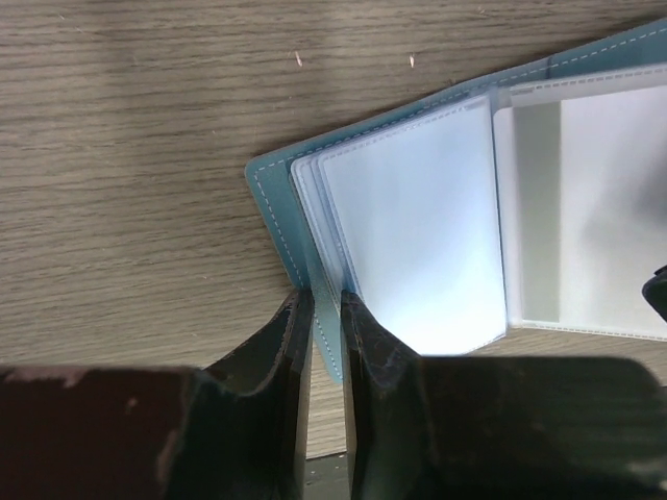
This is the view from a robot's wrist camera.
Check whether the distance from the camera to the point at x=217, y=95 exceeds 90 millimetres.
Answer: Yes
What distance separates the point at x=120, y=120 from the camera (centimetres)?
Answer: Around 11.6 centimetres.
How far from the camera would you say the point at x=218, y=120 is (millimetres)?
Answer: That's 121 millimetres.
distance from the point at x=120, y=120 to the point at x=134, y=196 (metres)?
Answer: I get 0.023 metres.
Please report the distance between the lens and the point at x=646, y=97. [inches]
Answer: Roughly 4.6 inches from the viewpoint.
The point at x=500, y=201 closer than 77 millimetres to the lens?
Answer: No
